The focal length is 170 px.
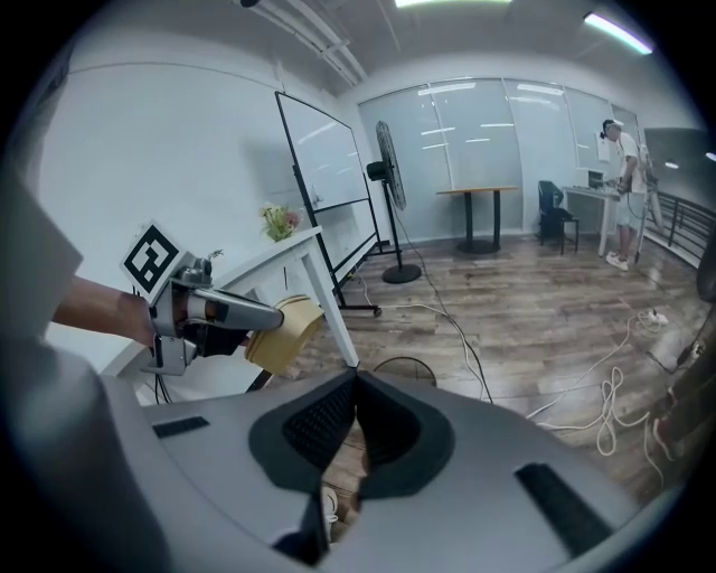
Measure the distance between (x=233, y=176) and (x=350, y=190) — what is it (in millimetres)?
1046

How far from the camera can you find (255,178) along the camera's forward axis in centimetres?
91.5

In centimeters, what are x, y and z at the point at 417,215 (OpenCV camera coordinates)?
(90.6, -116.4, 251.8)

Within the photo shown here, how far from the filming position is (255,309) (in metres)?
0.170

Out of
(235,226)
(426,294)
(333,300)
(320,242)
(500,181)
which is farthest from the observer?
(500,181)

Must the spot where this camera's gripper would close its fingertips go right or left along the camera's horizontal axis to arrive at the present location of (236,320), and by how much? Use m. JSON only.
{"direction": "left", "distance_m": 0.128}

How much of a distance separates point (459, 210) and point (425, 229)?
608mm

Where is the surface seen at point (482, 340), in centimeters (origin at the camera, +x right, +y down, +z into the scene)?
(68.9, 30.1, 81.6)

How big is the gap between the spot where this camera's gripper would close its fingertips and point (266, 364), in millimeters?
170

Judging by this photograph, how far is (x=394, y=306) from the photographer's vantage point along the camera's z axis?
1.341 m

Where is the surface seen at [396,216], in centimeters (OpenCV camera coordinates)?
(56.4, -114.4, 256.0)

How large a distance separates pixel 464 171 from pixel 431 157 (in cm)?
53.1

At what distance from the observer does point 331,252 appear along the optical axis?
5.677 ft

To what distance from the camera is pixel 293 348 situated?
218 millimetres

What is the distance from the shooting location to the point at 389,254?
245.8 cm

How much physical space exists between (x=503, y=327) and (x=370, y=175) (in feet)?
5.011

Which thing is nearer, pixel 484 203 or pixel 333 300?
pixel 333 300

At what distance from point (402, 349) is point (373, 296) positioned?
0.690 metres

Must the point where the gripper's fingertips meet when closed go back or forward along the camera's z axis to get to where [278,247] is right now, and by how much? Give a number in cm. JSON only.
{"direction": "forward", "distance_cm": 34.1}

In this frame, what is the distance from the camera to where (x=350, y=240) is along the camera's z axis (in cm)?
211.6

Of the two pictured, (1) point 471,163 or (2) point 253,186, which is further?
(1) point 471,163

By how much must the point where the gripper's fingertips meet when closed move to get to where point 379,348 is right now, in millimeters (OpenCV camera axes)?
(119, 321, 891)

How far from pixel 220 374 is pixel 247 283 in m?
0.749

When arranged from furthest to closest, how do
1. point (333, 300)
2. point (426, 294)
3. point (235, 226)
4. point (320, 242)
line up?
point (426, 294)
point (320, 242)
point (235, 226)
point (333, 300)

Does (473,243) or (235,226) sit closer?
(235,226)

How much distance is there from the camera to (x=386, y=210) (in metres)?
2.647

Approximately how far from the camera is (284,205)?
116.6 cm
